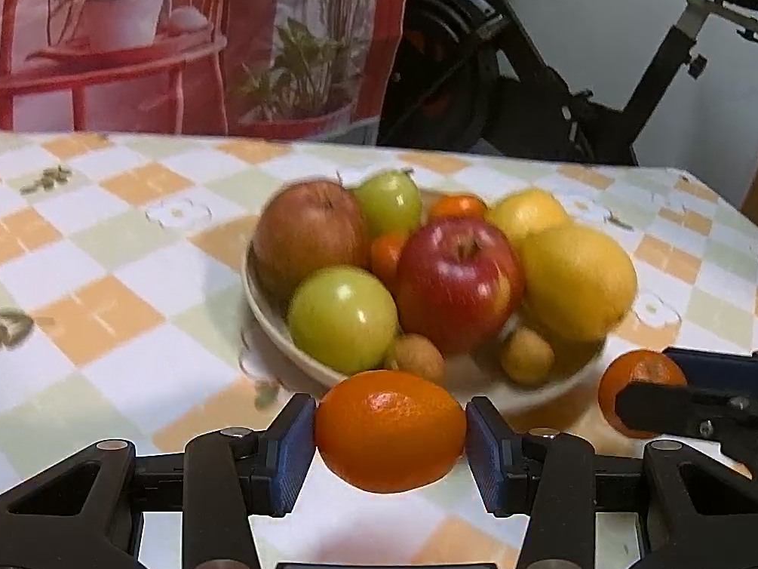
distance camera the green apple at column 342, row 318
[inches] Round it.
9
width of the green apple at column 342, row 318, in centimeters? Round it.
5
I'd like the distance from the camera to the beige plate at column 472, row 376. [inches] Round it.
11
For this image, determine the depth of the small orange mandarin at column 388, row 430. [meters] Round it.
0.14
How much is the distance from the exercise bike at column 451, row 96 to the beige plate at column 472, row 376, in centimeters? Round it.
121
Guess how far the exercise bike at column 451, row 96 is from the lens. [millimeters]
1367
